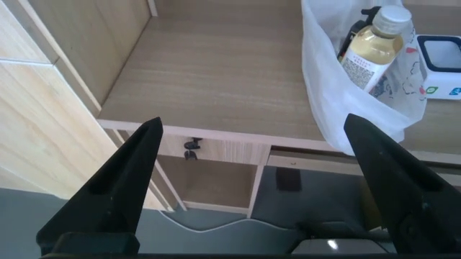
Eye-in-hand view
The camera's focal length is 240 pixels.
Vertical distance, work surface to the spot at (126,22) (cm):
5.1
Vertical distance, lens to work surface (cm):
33.9
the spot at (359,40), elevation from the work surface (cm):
13.4
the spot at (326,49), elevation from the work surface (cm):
11.3
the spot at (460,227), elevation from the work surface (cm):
26.9
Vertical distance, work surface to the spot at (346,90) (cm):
10.5
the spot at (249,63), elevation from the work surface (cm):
0.0
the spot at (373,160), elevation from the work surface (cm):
24.6
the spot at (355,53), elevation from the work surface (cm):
12.0
